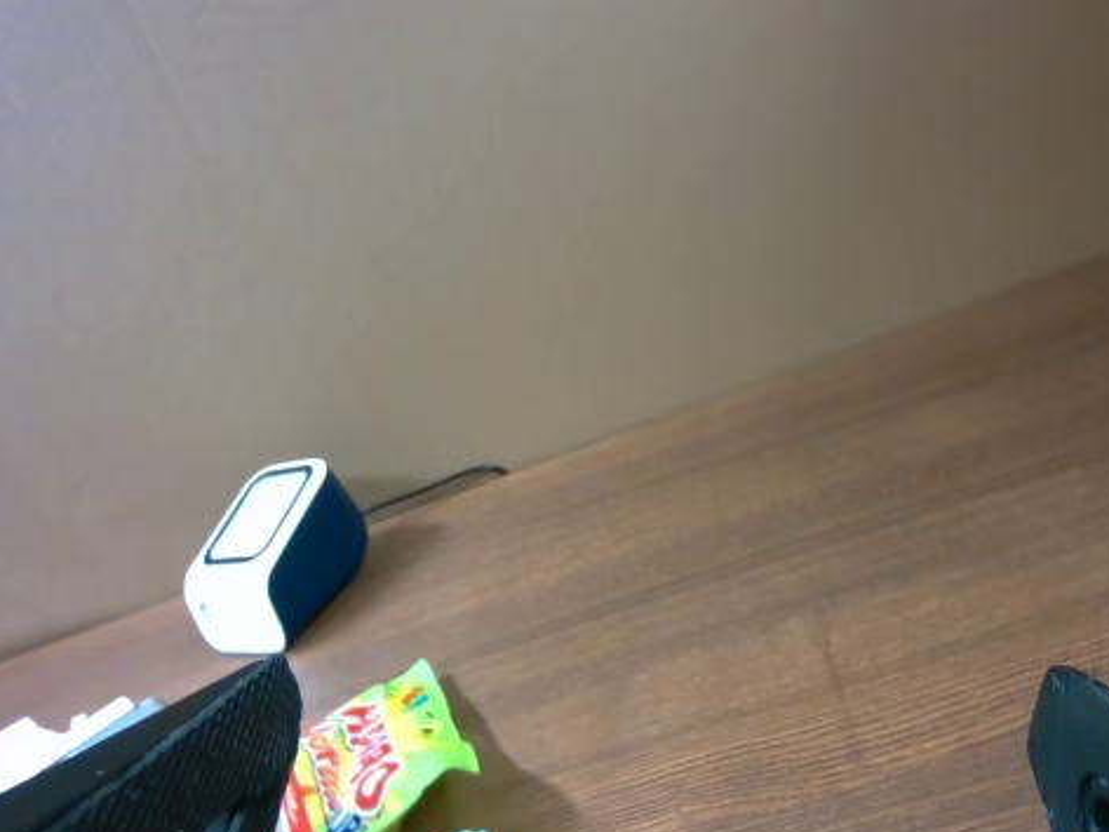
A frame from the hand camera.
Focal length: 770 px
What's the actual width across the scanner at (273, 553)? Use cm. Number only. 13.8
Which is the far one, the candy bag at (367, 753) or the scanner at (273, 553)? scanner
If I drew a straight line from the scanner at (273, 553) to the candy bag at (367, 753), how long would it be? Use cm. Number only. 21.2
